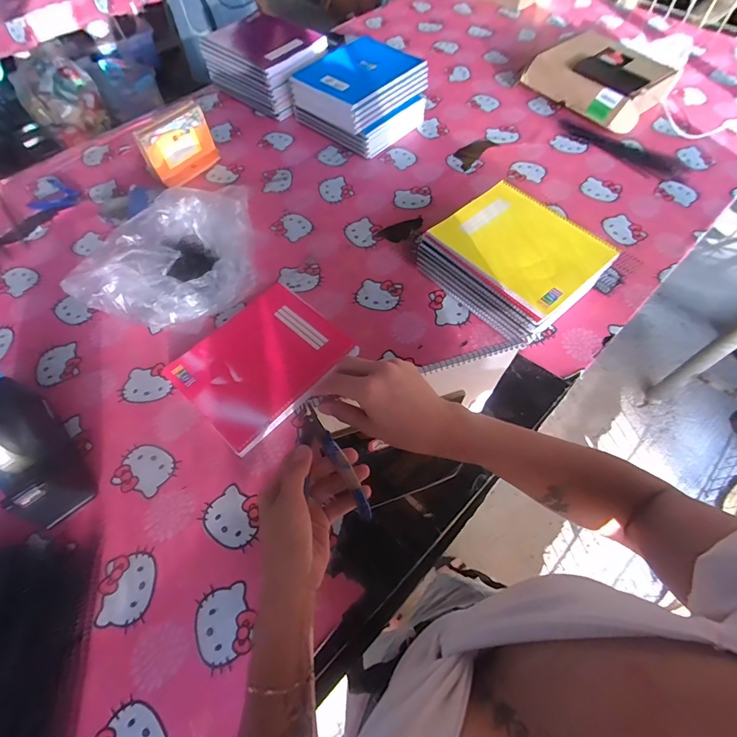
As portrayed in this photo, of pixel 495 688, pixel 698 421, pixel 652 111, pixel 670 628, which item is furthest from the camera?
pixel 698 421

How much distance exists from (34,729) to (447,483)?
0.557 m

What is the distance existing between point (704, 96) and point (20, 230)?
175.1 cm

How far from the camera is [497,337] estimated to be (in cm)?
69.7

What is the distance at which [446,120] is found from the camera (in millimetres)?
1048

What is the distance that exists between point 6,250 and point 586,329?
1173 millimetres

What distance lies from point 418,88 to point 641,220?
0.598 metres

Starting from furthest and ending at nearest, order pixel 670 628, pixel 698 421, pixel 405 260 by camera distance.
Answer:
pixel 698 421 → pixel 405 260 → pixel 670 628

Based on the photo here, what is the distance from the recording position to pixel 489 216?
0.721m

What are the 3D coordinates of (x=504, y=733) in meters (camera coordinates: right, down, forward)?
(0.077, 0.206, 0.227)

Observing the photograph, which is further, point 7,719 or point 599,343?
point 599,343

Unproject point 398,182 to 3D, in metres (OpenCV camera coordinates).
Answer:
(0.070, -0.429, 0.925)

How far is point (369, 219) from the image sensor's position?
2.845ft

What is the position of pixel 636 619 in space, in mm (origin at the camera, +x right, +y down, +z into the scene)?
(153, 144, 229)

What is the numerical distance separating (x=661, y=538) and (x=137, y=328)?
803mm

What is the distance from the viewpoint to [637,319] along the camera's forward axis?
1.844 m

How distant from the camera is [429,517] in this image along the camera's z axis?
558 mm

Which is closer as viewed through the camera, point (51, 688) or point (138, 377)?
point (51, 688)

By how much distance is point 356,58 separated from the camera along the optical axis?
979 millimetres

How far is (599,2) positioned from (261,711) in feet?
6.784

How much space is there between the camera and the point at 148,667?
1.581ft

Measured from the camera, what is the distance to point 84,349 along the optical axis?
28.12 inches
